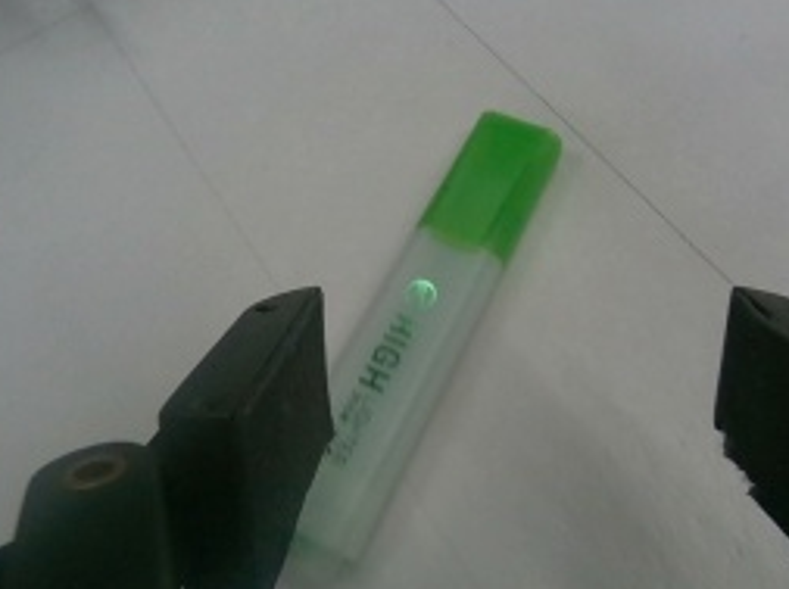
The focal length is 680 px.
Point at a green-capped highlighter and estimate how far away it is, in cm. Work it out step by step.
Location: (394, 366)
Edges: (298, 560), (517, 122)
Span in pixels = sqrt((517 - 298)^2 + (560 - 122)^2) = 490 px
Real span ≈ 11.5 cm
Distance = focal length * real span / span in pixels = 680 * 11.5 / 490 = 16.0 cm
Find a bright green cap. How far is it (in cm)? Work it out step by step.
Location: (484, 201)
Edges: (454, 163), (534, 204)
Span in pixels = sqrt((534 - 454)^2 + (204 - 163)^2) = 90 px
Real span ≈ 2.2 cm
Distance = focal length * real span / span in pixels = 680 * 2.2 / 90 = 16.6 cm
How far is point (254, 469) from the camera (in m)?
0.070
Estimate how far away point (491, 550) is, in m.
0.148
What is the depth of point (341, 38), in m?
0.214
